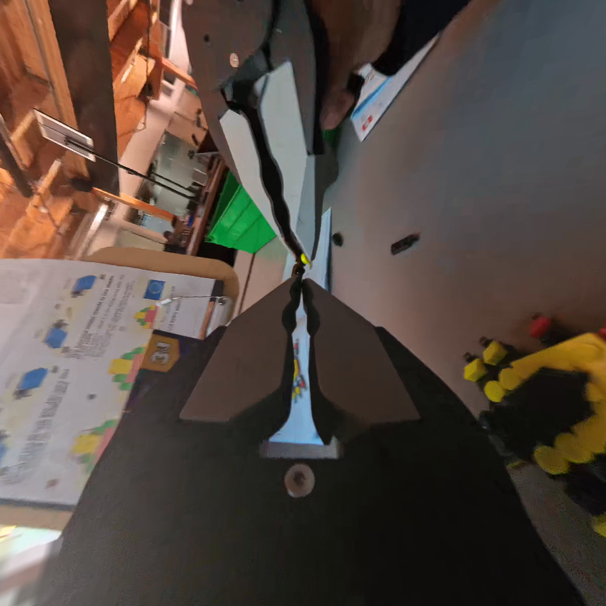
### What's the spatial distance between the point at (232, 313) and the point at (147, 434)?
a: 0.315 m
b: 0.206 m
a

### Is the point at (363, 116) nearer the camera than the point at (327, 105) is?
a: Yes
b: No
b

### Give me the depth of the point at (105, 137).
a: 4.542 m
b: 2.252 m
a

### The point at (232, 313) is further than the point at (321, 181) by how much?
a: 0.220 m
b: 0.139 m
a

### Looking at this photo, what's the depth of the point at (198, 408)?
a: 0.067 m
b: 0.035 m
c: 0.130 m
a

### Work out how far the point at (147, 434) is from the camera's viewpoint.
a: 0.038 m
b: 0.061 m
b

